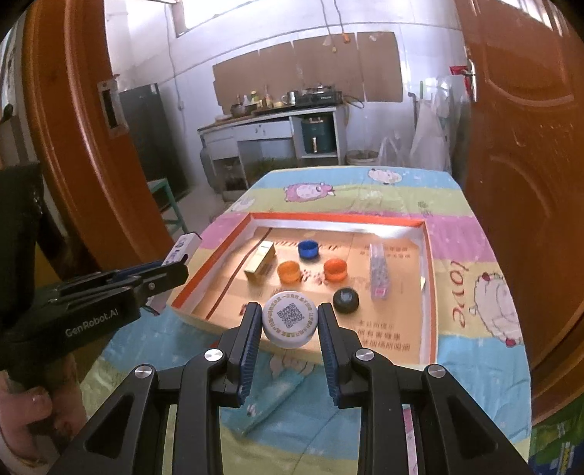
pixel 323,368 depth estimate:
20.4 centimeters
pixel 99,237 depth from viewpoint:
27.0 centimeters
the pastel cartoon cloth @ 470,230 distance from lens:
32.8 centimeters
